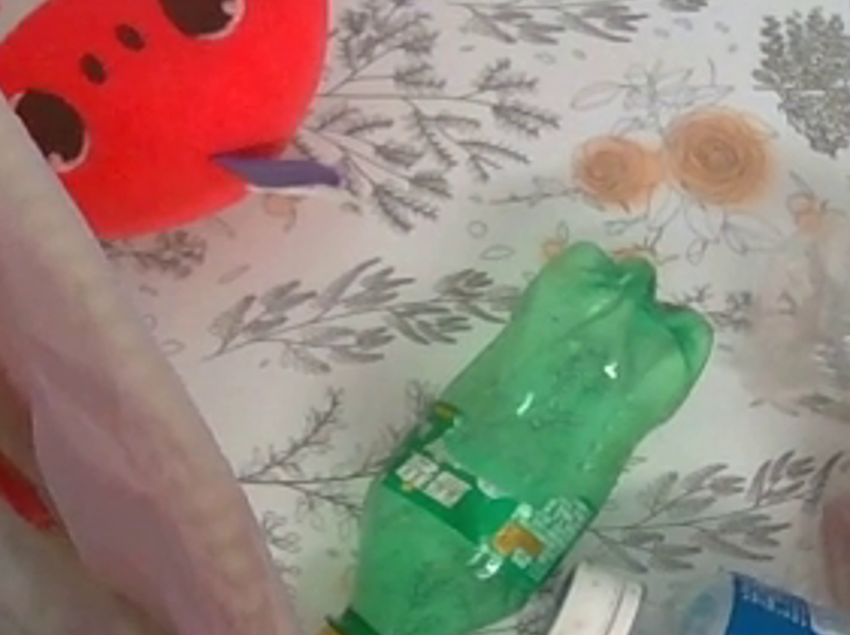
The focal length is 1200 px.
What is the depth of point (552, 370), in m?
0.361
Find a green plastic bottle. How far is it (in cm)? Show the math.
Pixel: (488, 491)
Edges: (420, 426), (569, 545)
Apparent size = √((569 − 420)² + (545 − 426)²) = 191 px
Physical size ≈ 5.7 cm
Distance from the camera = focal length × physical size ÷ apparent size = 1200 × 5.7 ÷ 191 = 35.8 cm
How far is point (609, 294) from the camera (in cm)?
37.0
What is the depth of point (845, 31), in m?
0.476
